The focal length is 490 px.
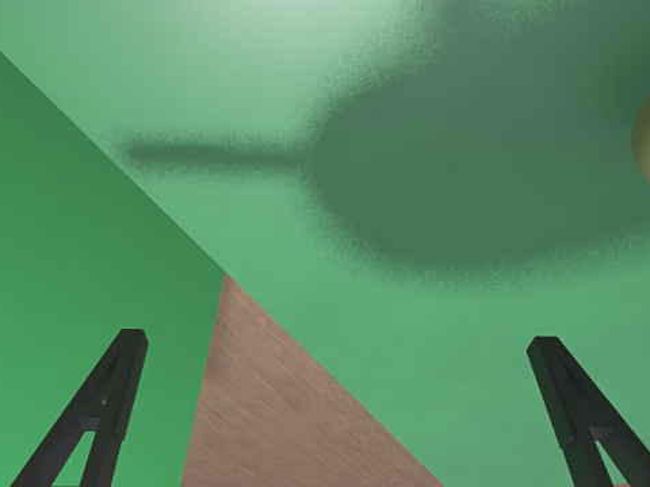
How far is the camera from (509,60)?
154mm

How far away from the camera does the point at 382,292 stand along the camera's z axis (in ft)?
0.742

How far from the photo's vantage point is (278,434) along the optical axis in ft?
5.743

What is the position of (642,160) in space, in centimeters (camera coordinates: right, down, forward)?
(9.3, -2.4, 15.1)

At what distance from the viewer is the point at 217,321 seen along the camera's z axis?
131.5cm

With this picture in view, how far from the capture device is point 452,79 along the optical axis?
0.517 feet

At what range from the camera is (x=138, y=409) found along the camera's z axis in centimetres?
56.5

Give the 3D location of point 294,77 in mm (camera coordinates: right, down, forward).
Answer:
(-10, -53, 157)

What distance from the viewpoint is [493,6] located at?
5.63 inches

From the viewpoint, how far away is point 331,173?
0.597ft

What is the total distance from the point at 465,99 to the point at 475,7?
28 mm

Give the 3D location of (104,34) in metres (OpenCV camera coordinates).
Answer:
(-0.067, -0.064, 0.147)

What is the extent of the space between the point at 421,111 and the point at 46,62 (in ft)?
0.400

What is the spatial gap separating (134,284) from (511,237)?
54.1 cm

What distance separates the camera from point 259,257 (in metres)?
0.211

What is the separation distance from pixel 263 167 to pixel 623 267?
155mm

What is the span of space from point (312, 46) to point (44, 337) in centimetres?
47.0
